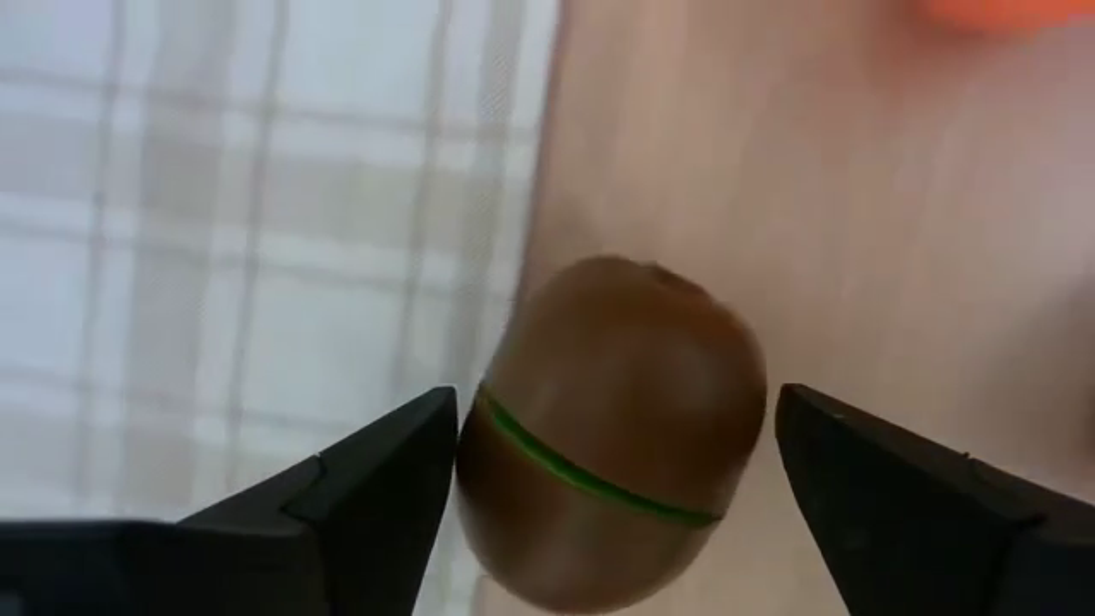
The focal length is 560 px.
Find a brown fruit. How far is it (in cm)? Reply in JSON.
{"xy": [625, 379], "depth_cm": 8.5}
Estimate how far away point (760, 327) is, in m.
0.118
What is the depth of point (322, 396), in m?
0.121
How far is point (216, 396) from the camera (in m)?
0.123
